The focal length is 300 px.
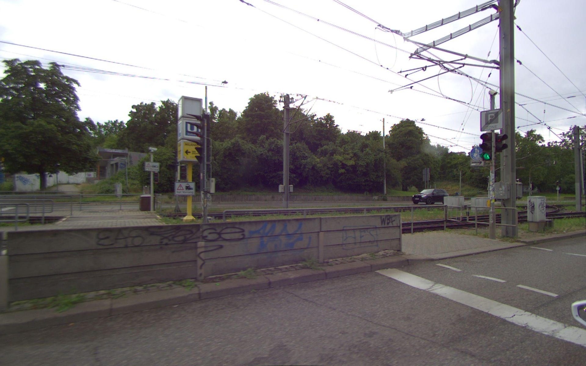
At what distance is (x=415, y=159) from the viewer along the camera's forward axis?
171 ft

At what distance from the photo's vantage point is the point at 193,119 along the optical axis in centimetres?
992

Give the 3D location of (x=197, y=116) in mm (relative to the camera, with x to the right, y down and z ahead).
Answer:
(-3294, -2213, 10066)

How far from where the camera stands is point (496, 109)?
29.2 ft

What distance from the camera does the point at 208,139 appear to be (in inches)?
396

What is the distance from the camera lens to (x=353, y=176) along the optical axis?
3722 centimetres

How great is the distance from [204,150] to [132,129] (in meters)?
49.4

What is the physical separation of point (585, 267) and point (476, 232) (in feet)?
12.5

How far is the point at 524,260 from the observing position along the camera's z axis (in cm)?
629

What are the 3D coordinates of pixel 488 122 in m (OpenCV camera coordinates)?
(5.81, -1.82, 9.05)

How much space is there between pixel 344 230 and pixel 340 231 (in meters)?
0.14

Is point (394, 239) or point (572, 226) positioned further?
point (572, 226)

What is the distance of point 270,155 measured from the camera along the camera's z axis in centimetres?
3112

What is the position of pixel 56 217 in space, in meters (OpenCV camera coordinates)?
(-9.55, 1.22, 12.03)

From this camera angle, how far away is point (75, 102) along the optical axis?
2938cm

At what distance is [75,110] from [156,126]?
82.7 feet

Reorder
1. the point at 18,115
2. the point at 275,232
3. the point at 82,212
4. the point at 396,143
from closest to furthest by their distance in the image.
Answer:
the point at 275,232, the point at 82,212, the point at 18,115, the point at 396,143

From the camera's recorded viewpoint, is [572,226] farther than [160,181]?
No

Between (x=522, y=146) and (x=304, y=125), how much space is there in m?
55.8

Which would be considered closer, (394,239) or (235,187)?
(394,239)

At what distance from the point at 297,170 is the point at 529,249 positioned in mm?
27837

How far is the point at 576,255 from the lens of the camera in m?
6.86

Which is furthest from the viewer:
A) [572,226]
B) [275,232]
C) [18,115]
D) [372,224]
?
[18,115]
